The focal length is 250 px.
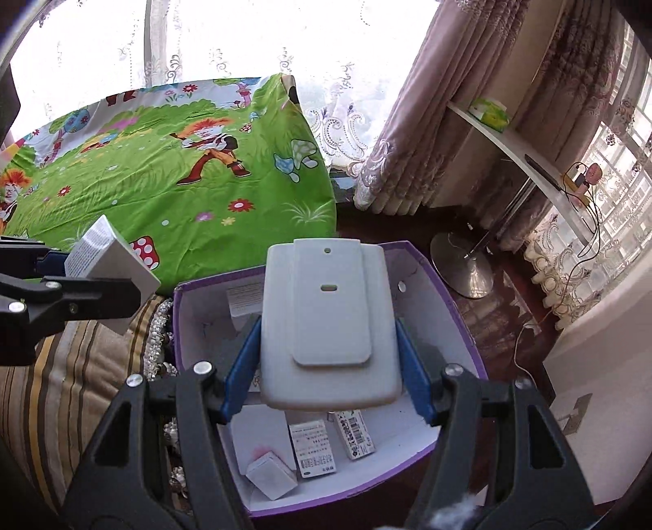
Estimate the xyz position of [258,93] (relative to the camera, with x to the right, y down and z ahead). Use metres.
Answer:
(-0.167, -0.377, 0.488)

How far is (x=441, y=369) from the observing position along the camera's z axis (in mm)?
75

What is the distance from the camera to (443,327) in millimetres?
294

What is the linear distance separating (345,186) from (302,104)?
0.504 metres

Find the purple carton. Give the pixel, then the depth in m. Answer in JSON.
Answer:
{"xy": [438, 283], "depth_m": 0.299}

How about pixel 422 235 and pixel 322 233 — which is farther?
pixel 422 235

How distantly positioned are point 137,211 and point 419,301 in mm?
421

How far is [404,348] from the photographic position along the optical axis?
0.093 metres

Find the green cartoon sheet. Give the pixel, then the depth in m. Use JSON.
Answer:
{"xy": [171, 191], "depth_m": 0.308}

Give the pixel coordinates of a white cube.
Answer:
(271,477)

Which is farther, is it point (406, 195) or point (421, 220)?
point (421, 220)

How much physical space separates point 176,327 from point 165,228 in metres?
0.140

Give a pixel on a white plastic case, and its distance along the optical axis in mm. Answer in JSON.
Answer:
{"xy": [330, 322], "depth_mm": 102}

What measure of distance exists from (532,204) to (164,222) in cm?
153.1

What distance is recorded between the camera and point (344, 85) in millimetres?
742

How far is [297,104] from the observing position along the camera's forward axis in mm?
376

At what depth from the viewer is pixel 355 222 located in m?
1.179

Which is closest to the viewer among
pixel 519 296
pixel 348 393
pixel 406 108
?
pixel 348 393

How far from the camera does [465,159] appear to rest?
106.8 centimetres

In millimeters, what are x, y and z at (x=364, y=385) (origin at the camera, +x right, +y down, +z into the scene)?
(14, 53, 90)

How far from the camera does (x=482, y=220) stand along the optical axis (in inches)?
52.78
